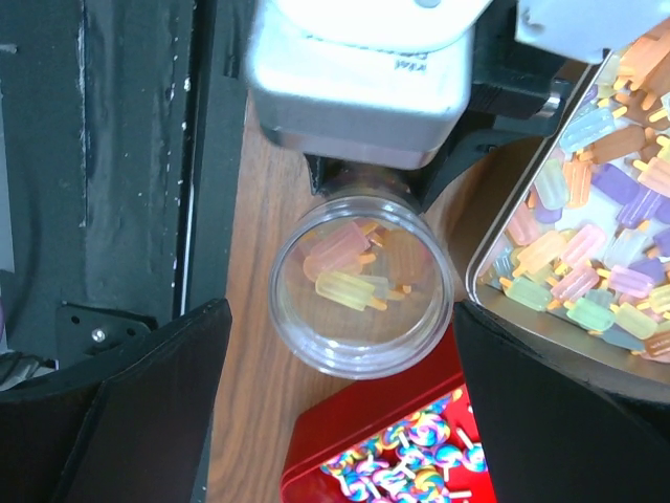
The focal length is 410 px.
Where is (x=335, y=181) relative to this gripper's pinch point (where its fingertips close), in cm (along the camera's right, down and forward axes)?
(-0.3, -5.6, 5.6)

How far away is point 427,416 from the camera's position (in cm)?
28.8

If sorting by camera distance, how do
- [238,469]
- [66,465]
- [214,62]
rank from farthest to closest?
[238,469] > [214,62] > [66,465]

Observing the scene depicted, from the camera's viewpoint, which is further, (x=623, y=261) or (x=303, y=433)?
(x=303, y=433)

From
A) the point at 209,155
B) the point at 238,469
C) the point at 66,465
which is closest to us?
the point at 66,465

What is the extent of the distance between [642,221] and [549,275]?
0.060 metres

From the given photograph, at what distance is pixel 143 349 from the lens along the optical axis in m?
0.095

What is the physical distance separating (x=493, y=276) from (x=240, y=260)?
0.164 meters

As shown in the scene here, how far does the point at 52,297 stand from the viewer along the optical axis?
0.942ft

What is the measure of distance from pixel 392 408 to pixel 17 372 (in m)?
0.291

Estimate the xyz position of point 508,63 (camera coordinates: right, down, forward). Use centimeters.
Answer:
(2.9, -3.5, 7.2)

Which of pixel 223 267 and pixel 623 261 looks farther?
pixel 223 267

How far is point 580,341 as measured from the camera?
258 mm

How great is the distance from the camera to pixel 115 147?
0.821ft

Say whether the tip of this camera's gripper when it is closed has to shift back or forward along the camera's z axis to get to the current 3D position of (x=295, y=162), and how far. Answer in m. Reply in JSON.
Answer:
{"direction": "forward", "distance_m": 0.100}

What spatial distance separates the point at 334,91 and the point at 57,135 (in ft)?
0.829

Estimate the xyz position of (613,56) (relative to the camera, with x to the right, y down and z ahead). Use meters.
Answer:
(0.141, -0.105, 0.212)

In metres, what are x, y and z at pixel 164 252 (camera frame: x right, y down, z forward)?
(-0.119, -0.004, 0.274)

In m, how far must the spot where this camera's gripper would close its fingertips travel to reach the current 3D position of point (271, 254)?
0.131

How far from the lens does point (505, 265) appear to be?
0.254m

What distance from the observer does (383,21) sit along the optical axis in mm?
67

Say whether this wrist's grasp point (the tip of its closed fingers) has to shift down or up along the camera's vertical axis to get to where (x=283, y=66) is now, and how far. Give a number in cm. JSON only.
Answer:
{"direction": "up", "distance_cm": 5.0}

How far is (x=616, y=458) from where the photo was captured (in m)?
0.062

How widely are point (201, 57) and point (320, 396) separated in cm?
24.1

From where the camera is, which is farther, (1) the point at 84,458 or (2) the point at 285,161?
(2) the point at 285,161

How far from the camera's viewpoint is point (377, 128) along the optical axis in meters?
0.079

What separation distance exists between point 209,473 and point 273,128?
34.5cm
